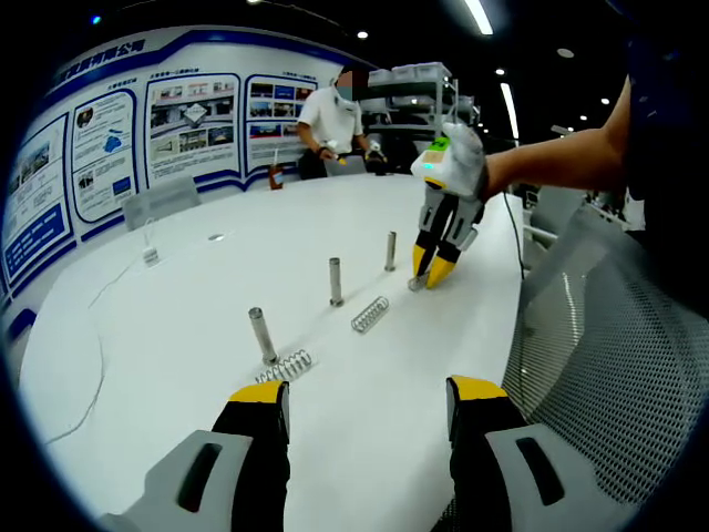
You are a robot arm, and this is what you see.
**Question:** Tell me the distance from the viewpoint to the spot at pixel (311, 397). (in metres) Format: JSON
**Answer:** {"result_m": 0.168}

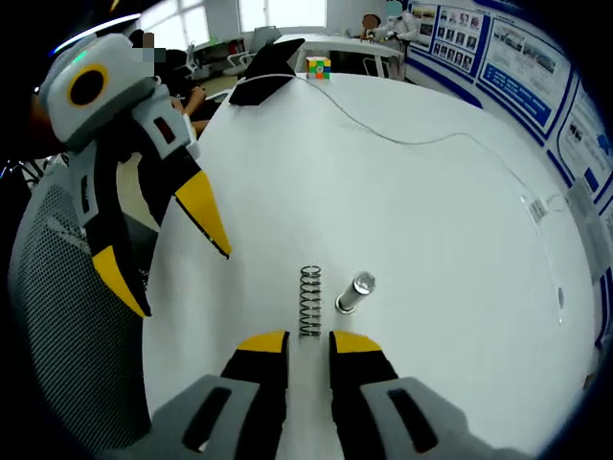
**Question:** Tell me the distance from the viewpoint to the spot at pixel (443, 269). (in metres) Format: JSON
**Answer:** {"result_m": 0.156}

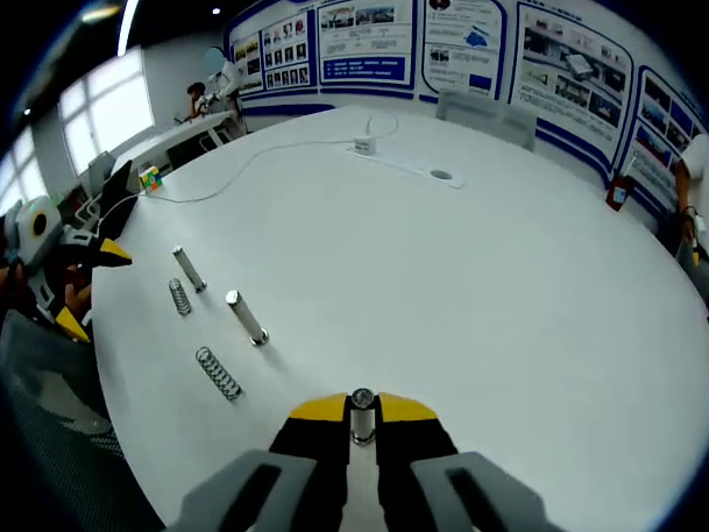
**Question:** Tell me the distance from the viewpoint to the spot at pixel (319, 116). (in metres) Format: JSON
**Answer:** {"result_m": 0.821}

